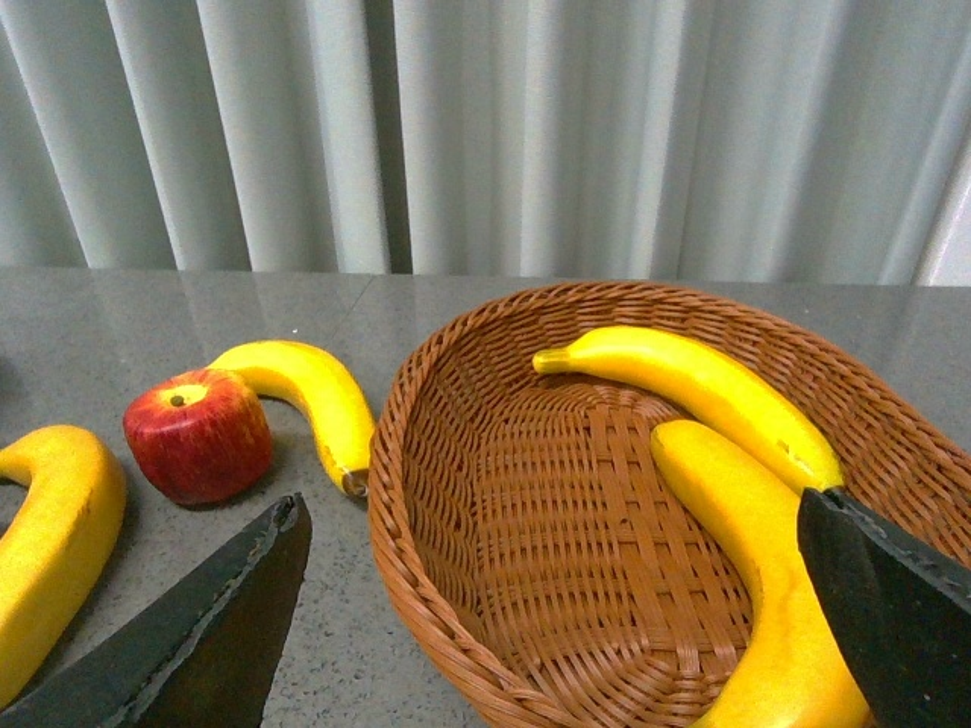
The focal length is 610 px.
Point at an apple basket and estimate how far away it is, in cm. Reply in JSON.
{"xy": [551, 577], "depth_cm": 27.1}
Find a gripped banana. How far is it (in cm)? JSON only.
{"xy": [678, 367], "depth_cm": 36.6}
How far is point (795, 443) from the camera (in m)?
0.300
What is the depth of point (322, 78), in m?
0.557
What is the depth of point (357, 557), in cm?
29.4
